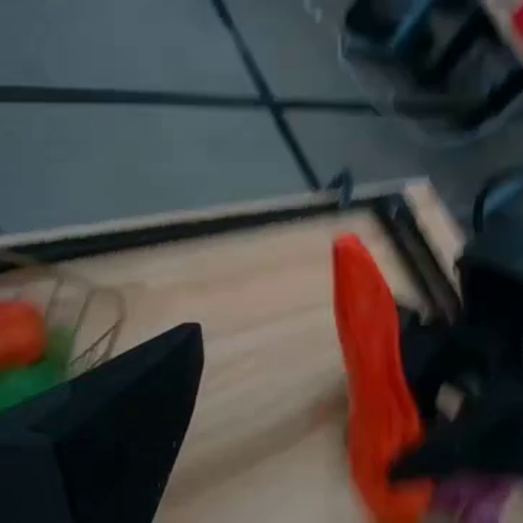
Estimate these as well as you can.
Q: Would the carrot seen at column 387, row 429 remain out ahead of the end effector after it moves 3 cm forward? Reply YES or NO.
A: YES
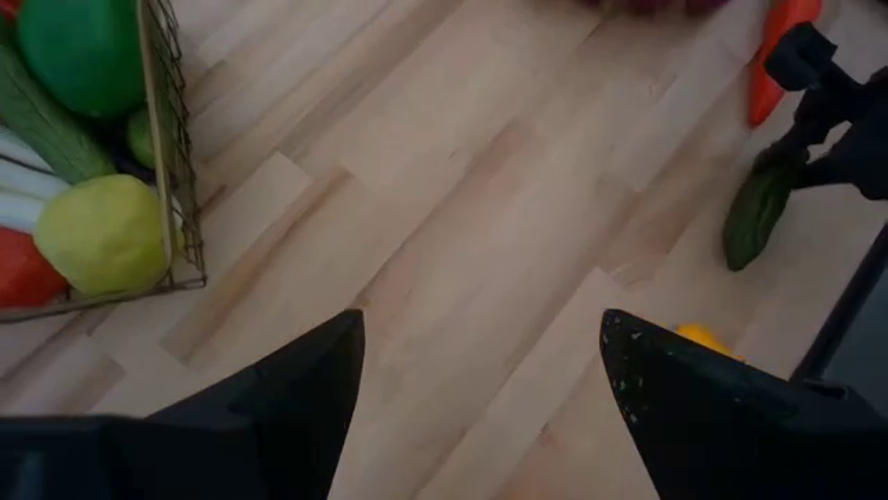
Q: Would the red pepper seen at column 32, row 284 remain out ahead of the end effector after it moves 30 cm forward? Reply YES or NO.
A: NO
